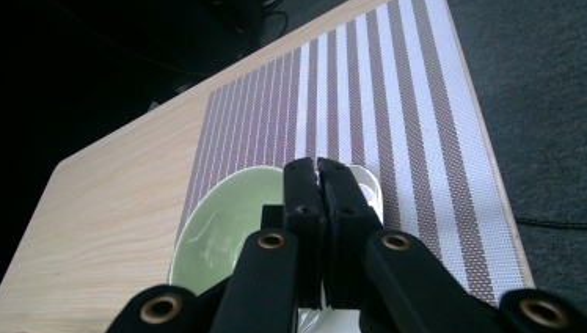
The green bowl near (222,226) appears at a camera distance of 10in.
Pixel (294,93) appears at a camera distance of 14in.
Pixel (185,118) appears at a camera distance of 19in.
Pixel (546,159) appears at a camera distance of 31in.
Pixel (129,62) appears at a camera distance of 58in.
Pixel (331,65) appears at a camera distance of 14in.
